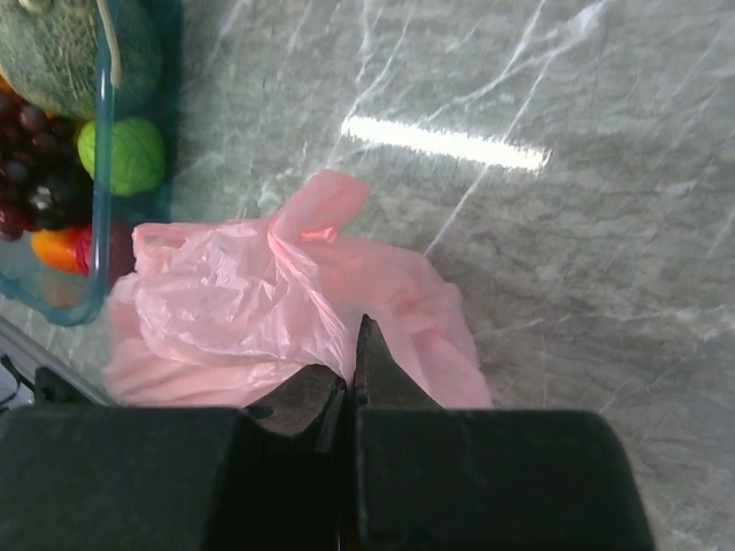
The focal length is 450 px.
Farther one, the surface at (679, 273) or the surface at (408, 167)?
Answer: The surface at (408, 167)
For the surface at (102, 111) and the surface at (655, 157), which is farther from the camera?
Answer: The surface at (102, 111)
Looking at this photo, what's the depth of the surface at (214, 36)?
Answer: 38.3 cm
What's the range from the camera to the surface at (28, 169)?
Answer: 37.5 cm
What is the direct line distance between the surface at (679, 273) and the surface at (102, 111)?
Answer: 39.5 cm
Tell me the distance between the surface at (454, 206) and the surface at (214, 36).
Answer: 26.4 cm
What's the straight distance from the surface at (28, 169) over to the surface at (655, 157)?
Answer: 46.1 cm
